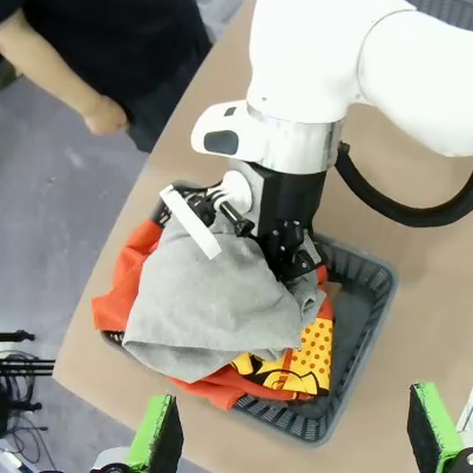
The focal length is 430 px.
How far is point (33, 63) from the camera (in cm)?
56.4
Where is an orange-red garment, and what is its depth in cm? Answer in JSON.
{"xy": [225, 386], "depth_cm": 44.7}
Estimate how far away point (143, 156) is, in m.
1.65
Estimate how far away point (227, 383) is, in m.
0.44
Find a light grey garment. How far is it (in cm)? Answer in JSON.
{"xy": [202, 312], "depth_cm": 36.2}
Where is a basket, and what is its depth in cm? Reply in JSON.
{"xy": [460, 5], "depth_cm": 53.4}
